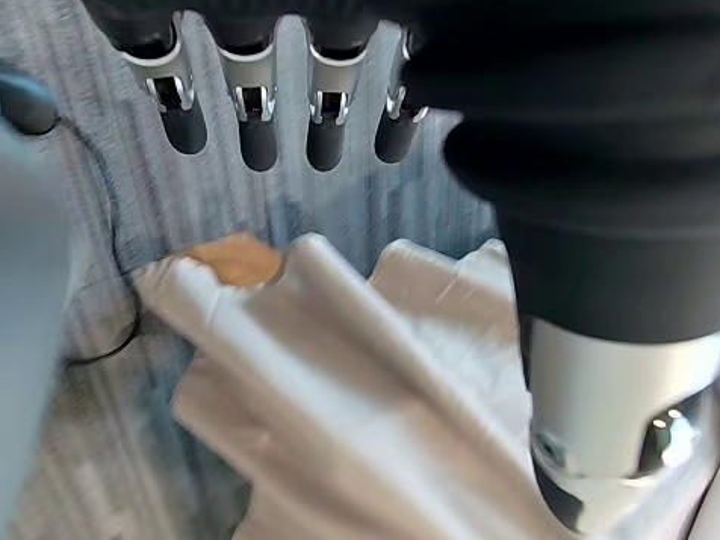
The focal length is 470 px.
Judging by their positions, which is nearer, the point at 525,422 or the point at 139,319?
the point at 525,422

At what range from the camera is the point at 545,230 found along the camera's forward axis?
7.0 centimetres

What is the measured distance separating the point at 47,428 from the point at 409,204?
0.681 metres

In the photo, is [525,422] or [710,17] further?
[525,422]

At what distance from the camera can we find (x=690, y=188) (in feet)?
0.200

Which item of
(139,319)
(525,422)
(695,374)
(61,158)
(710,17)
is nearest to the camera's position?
(710,17)

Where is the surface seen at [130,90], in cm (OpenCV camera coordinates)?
(-27.1, -21.3, 53.5)

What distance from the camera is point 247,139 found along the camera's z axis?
0.535ft

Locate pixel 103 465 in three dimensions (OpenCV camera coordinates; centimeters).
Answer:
(-38.9, 29.6, 69.1)

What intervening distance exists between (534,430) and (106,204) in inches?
23.65

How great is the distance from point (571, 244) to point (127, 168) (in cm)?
60.5

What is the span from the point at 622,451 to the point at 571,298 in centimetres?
3.1

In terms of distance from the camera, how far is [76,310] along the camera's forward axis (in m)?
0.594

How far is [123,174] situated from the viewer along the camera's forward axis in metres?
0.567

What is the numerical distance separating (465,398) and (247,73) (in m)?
0.334

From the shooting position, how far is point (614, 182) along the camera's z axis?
6.3 cm

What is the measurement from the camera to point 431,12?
0.064 m

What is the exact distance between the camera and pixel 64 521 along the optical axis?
26.90 inches

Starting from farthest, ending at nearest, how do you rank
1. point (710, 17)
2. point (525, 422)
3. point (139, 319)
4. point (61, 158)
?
point (139, 319), point (61, 158), point (525, 422), point (710, 17)

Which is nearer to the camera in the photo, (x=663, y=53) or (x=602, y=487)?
(x=663, y=53)

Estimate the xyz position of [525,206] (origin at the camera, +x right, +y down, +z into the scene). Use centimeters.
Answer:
(2.3, -0.9, 6.9)

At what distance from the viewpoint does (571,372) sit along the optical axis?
0.263 ft
